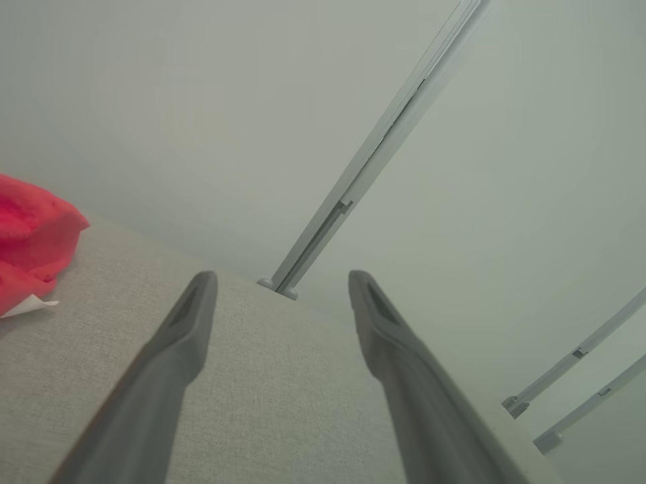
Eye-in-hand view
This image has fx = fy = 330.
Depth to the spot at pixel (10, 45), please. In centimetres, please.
48.1 cm
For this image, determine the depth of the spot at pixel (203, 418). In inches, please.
9.2 in
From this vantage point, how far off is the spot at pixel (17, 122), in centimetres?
52.9 cm
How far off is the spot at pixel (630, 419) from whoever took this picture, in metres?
1.000 m
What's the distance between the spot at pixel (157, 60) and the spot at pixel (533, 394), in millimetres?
1503 mm
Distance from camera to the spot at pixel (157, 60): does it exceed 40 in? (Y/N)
N
